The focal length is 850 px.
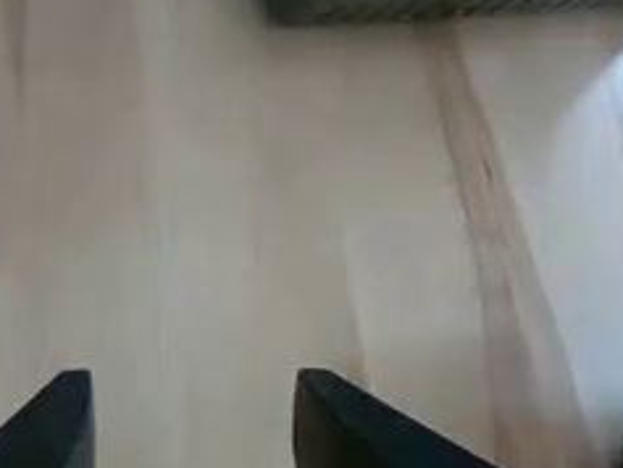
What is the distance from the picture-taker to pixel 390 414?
0.306 ft

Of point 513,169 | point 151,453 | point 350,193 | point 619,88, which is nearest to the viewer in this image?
point 151,453

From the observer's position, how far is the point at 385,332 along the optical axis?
20.5 cm

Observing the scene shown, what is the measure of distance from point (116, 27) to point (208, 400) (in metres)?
0.09

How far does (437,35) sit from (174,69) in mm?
75

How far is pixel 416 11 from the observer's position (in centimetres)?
22.5

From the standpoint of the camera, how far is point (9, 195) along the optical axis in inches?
6.97

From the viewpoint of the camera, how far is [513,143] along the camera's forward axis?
238mm

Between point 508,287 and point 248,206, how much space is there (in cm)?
6.9

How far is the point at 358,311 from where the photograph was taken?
20.4 cm

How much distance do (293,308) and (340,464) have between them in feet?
0.36

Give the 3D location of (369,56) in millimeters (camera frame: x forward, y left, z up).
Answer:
(228, -13, 45)

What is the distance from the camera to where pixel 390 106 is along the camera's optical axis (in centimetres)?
22.6

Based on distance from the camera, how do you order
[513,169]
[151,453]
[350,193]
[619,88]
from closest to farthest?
[151,453]
[350,193]
[513,169]
[619,88]

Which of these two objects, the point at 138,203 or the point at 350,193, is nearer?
the point at 138,203

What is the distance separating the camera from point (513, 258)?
227mm

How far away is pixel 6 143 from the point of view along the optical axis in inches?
7.11

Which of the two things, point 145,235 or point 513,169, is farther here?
point 513,169

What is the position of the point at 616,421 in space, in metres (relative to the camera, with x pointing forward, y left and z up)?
(0.224, -0.072, -0.046)

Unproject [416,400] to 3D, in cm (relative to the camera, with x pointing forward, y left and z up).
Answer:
(20.3, -2.3, -3.8)

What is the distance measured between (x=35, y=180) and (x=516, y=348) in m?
0.12

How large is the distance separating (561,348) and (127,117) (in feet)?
0.39

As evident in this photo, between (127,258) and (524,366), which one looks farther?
(524,366)
